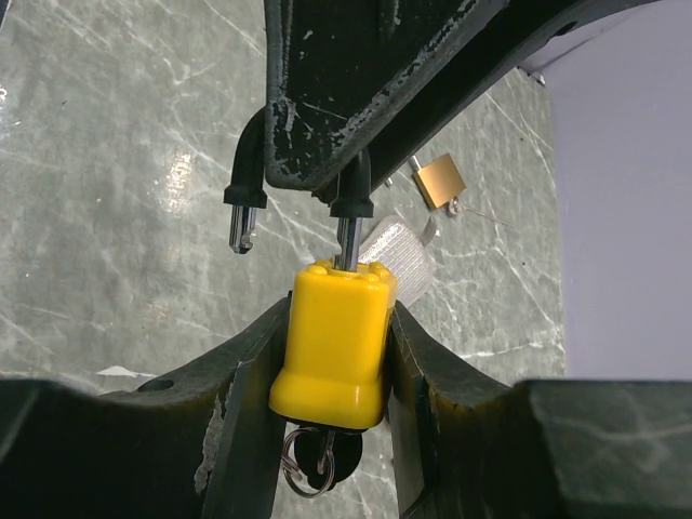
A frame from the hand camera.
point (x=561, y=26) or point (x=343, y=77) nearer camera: Point (x=343, y=77).
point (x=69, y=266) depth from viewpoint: 29.8 centimetres.
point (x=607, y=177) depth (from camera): 63.4 centimetres.
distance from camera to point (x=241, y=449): 8.0 centimetres.
